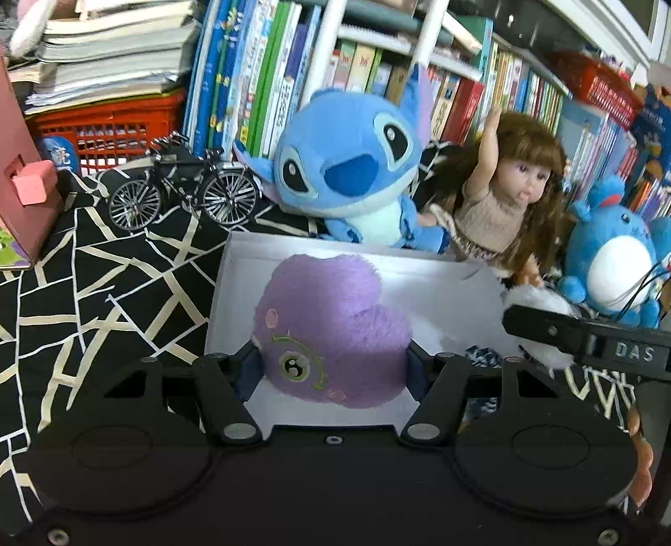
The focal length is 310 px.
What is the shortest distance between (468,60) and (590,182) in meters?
0.365

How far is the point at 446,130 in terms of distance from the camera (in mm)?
398

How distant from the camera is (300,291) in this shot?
0.126 metres

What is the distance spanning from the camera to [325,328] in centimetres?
11.9

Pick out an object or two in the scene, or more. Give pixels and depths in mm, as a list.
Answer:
- purple fluffy toy (331, 332): 118 mm
- white box (218, 294): 231 mm
- blue plush (352, 168): 259 mm
- doll (503, 202): 349 mm

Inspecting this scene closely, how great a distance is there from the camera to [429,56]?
293 mm

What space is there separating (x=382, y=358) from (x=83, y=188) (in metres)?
0.370

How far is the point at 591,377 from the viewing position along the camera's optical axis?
295mm

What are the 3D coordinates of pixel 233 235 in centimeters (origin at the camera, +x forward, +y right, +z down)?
(28.8, -9.5, -2.9)

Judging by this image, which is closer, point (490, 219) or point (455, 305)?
point (455, 305)

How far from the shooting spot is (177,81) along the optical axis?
264 millimetres

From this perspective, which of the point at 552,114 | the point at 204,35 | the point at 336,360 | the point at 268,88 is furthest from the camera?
the point at 552,114

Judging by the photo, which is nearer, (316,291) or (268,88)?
(316,291)

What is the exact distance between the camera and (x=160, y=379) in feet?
0.247

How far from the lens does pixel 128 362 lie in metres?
0.193

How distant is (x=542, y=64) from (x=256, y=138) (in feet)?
1.547

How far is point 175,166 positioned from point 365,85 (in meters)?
0.249

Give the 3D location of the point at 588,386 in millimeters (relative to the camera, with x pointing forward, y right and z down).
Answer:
(282, 329, 156)
